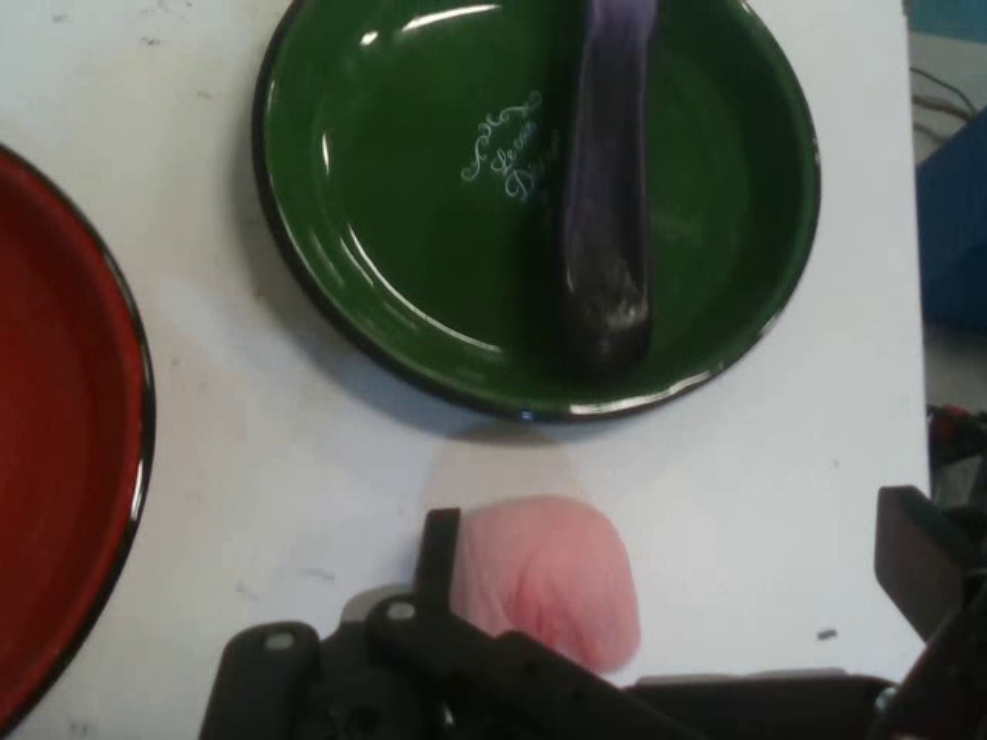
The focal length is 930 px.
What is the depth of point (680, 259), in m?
0.392
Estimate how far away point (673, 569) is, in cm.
35.6
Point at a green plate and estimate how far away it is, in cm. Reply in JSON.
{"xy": [409, 116], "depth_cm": 39.1}
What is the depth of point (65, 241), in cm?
31.9
